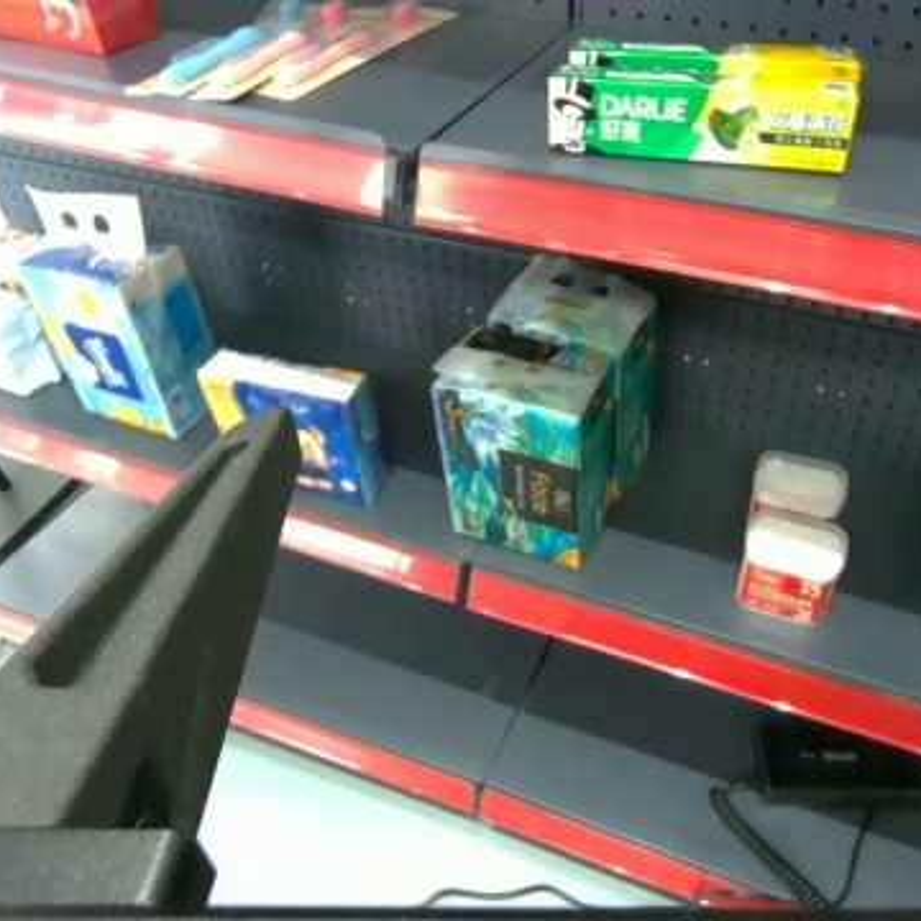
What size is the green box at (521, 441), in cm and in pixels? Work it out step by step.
Actual size ≈ 19.1 cm
Edges: (515, 548), (527, 338)
Size in the image = √((527 − 515)² + (548 − 338)²) = 210 px
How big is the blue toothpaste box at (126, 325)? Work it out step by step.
Actual size ≈ 24.5 cm
Edges: (73, 196), (173, 437)
Size in the image = √((173 − 73)² + (437 − 196)²) = 261 px
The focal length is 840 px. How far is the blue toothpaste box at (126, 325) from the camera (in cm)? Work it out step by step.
Depth = focal length × actual size ÷ size in the image = 840 × 24.5 ÷ 261 = 78.9 cm
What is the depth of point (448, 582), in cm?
77.5
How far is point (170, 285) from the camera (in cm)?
80.7
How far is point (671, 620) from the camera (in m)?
0.731
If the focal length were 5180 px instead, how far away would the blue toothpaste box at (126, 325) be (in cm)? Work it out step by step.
Depth = focal length × actual size ÷ size in the image = 5180 × 24.5 ÷ 261 = 486.2 cm
